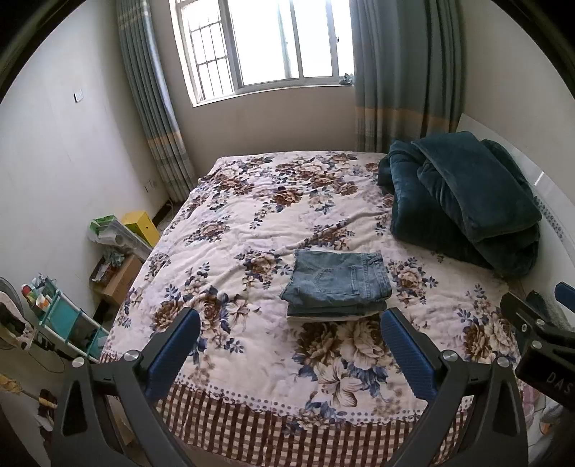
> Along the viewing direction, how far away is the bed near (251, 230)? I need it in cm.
The bed near (251, 230) sits 55.6 cm from the camera.
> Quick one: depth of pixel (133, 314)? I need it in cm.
The depth at pixel (133, 314) is 41.8 cm.
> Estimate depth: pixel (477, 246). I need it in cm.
From where the picture was taken, pixel (477, 246) is about 35.9 cm away.
